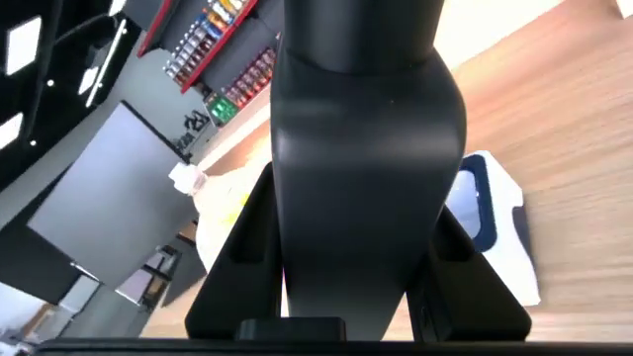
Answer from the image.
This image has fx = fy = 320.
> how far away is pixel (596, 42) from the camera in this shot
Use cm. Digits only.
35.1
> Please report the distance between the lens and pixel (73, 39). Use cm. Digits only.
402.9
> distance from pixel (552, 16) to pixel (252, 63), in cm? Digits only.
190.5
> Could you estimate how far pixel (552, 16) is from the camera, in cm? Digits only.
42.8
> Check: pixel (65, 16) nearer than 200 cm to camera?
No.
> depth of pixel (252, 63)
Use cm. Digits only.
211.0
